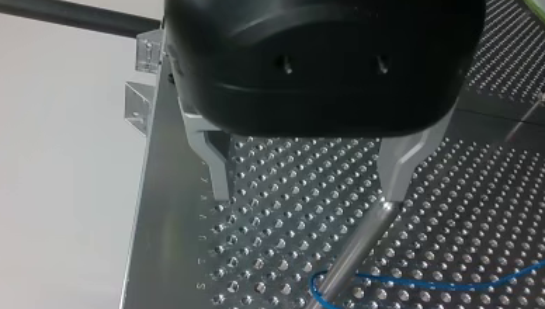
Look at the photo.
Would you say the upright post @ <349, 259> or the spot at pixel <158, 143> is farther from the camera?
spot at pixel <158, 143>
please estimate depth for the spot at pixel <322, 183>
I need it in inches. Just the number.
16.1
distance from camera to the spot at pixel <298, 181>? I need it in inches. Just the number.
15.8
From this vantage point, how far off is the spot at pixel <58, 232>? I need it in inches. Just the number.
12.1
